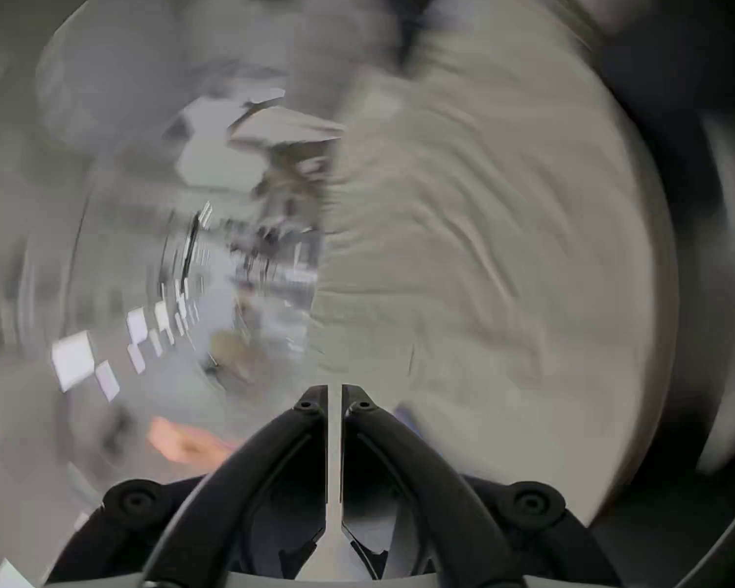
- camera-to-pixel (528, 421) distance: 12 inches
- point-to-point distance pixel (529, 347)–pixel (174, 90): 64 inches
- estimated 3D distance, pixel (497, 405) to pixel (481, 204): 13 inches
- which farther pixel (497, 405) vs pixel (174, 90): Pixel (174, 90)
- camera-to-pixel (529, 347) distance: 13 inches
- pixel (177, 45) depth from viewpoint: 28 inches
